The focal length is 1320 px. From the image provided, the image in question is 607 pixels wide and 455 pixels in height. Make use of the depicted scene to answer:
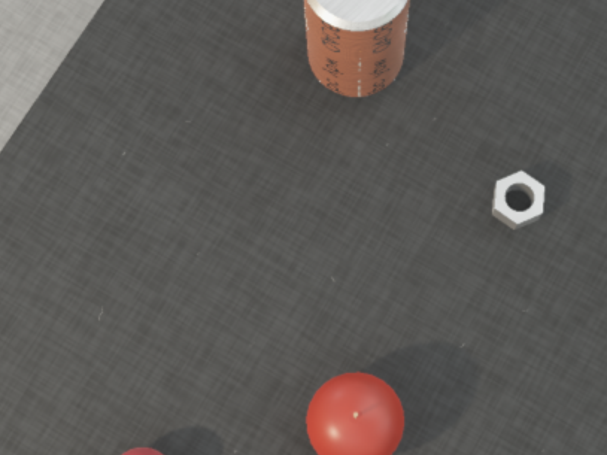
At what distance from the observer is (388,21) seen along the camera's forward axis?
2.630 feet

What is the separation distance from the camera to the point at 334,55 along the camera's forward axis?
2.782 ft

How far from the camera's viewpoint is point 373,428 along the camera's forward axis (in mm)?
802

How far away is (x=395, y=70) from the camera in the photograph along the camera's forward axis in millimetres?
900

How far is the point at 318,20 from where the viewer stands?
81.1cm

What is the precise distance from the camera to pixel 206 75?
923 mm

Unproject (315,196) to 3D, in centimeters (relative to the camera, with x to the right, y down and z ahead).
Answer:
(0.8, -2.1, 89.8)

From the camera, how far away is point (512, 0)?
3.053 ft

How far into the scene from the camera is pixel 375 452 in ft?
2.646

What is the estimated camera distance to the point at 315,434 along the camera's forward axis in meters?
0.814
